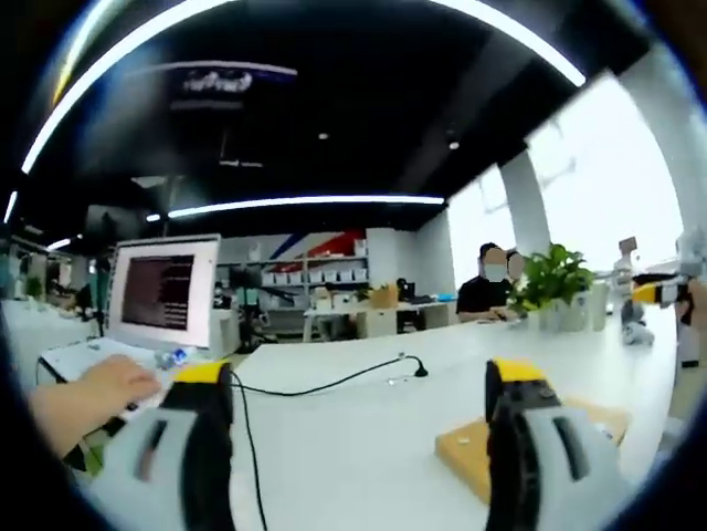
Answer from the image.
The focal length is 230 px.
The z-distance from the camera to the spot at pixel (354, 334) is 4.2 metres.
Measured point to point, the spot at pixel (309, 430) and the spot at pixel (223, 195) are 4.1 metres apart.
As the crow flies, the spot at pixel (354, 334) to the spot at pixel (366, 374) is 3.7 metres.
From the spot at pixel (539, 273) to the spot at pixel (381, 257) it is 4.7 metres.
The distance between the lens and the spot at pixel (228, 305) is 3.8 metres.
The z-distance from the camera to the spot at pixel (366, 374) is 0.6 metres.
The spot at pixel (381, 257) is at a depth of 5.4 metres.
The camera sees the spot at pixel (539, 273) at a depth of 0.8 metres.
